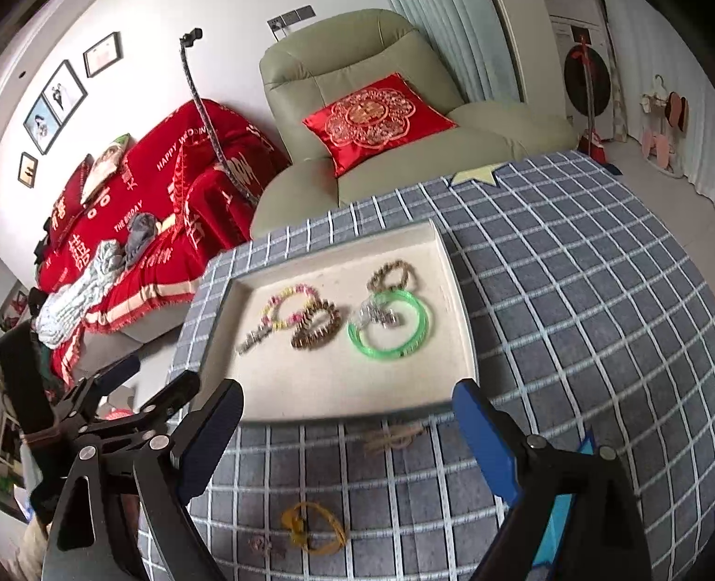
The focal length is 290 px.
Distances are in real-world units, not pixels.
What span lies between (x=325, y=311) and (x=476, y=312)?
162mm

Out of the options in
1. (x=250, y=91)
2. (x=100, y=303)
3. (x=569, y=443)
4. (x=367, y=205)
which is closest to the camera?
(x=569, y=443)

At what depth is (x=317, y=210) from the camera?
0.66 meters

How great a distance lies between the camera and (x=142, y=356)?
139.2 centimetres

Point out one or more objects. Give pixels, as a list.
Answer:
- yellow band [315,528]

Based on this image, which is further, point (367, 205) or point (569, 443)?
point (367, 205)

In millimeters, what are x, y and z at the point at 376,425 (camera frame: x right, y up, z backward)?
(16, -112, -219)

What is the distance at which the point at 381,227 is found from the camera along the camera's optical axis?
392mm

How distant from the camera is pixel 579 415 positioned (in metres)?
0.16

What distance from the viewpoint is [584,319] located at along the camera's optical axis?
203 millimetres

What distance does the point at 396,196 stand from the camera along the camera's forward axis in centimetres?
43.5

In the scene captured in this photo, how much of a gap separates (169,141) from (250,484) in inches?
63.72

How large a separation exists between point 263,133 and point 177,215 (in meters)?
0.71

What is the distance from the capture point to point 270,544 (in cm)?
16.7

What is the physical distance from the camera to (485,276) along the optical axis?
277 millimetres

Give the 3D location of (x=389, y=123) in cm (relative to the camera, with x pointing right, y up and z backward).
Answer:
(10.3, 51.8, -77.8)

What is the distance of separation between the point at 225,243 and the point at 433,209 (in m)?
0.74

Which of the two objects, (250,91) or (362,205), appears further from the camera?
(250,91)
